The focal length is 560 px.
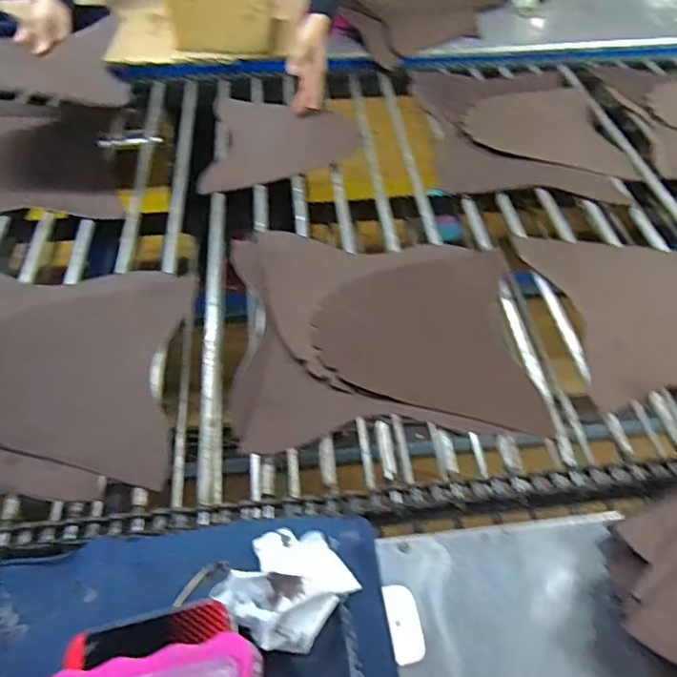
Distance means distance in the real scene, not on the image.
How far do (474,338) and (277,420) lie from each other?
0.25 metres

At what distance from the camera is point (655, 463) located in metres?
0.53

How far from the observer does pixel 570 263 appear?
0.70m

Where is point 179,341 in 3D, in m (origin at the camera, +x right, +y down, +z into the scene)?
(-0.176, 0.004, 0.619)

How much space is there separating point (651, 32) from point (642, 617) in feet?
3.89

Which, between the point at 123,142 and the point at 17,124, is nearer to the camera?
the point at 123,142

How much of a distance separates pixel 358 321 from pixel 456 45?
706 millimetres

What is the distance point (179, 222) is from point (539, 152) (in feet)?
1.78

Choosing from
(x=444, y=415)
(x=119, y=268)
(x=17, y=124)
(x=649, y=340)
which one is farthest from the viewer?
(x=17, y=124)

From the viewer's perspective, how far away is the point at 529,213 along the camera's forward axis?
0.77 metres

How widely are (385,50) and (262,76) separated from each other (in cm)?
24.0

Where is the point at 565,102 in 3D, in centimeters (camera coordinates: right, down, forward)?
(37.6, -39.0, 92.6)

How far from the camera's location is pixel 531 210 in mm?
777

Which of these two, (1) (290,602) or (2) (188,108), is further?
(2) (188,108)

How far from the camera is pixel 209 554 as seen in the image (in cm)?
45.6

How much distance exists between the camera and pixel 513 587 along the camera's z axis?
0.45m

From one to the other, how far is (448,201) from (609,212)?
22.3 centimetres

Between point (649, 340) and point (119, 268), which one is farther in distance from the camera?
point (119, 268)

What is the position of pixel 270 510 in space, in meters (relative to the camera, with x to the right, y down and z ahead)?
(-0.061, 0.154, 0.500)

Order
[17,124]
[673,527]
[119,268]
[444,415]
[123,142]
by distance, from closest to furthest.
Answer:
1. [673,527]
2. [444,415]
3. [119,268]
4. [123,142]
5. [17,124]

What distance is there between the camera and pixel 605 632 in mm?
423

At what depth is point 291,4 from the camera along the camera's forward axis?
1083mm

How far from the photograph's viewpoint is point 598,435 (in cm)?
55.0
